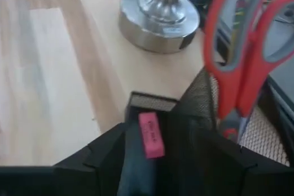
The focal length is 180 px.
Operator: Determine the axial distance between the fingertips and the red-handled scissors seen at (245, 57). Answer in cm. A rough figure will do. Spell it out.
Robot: four centimetres
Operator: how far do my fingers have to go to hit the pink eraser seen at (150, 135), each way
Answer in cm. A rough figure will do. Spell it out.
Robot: left by zero centimetres; down by five centimetres; forward by seven centimetres
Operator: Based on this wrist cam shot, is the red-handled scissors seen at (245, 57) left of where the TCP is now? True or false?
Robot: false
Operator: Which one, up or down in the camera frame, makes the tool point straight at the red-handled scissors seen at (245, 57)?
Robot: up
